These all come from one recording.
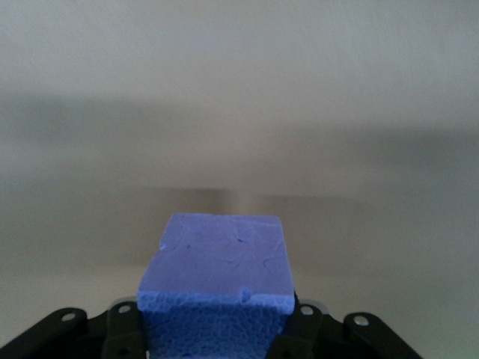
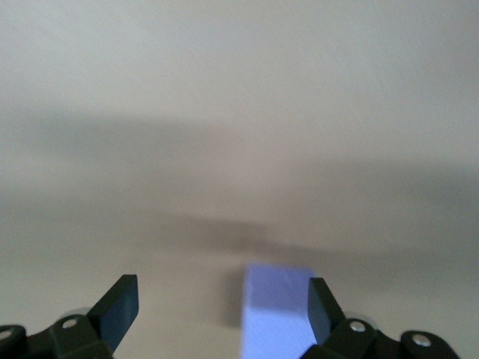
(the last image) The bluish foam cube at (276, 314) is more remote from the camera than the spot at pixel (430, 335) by 3.8 in.
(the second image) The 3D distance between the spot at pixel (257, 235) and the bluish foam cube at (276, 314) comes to 2.7 in.
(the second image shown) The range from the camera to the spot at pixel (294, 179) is 8.9 in.
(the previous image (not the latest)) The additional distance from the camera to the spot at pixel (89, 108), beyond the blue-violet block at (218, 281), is 3.7 in.
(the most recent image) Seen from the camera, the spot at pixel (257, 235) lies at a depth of 9.6 in.
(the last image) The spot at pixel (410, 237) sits 9.3 in from the camera.
